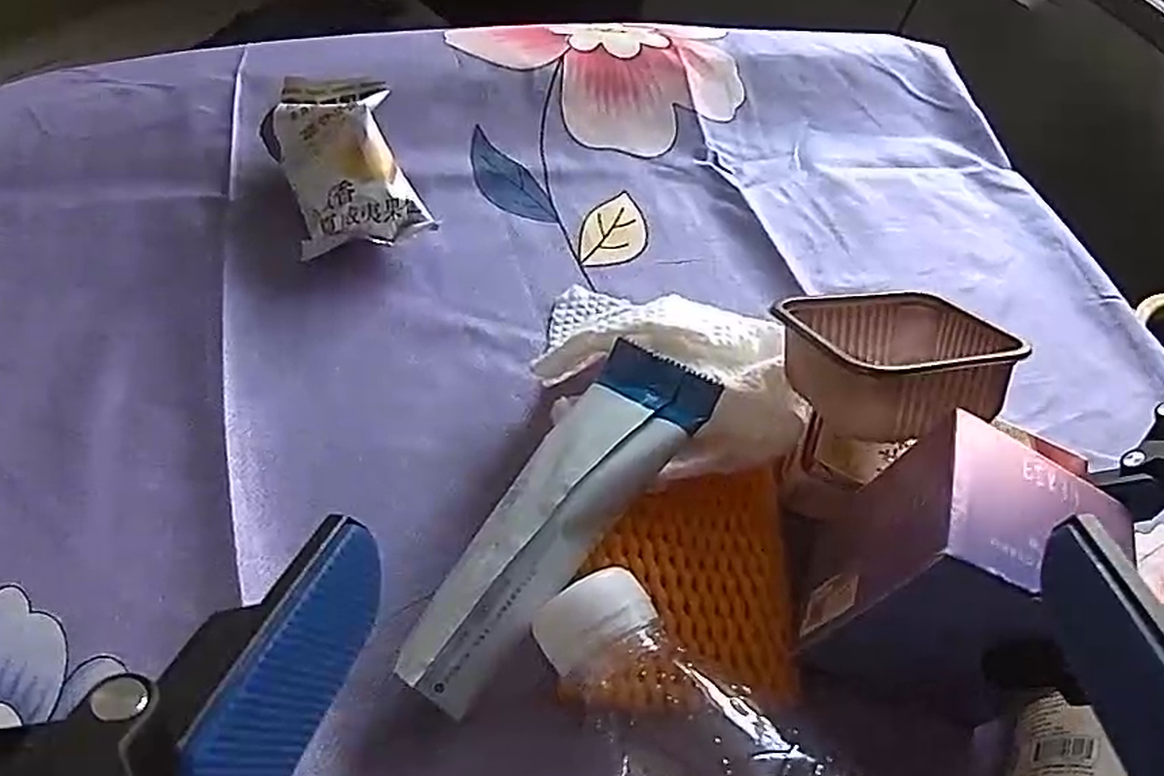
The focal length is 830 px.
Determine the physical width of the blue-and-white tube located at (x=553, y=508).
Around 2.7 centimetres.

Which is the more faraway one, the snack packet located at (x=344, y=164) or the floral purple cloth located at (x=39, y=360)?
The snack packet.

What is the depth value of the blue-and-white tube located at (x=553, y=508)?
Around 21.7 centimetres.

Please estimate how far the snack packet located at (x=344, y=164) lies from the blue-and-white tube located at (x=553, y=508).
Around 16.1 centimetres.

